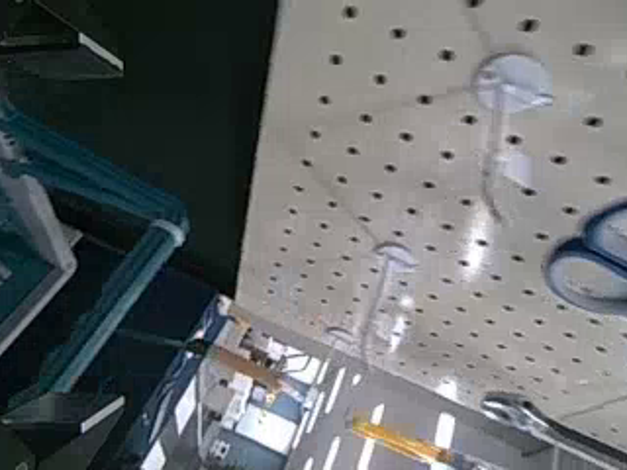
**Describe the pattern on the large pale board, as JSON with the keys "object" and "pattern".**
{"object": "pale board", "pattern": "regular grid of small dark holes"}

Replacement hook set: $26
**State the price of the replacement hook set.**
$26

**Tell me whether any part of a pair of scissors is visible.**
Yes, the handles are visible.

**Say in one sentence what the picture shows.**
A tilted view of a pale pegboard with white hooks and several hand tools around it, with part of a dark gripper at the left and a cluttered room in the background.

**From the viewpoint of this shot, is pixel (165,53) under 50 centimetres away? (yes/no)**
Yes.

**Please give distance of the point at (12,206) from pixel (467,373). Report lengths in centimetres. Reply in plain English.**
The direct distance between the point at (12,206) and pixel (467,373) works out to 44.2 centimetres.

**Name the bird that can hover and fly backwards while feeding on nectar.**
The hummingbird

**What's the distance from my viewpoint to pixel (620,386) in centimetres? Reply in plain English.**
The z-distance from the camera to pixel (620,386) is 37.8 centimetres.

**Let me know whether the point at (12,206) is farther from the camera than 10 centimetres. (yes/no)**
Yes.

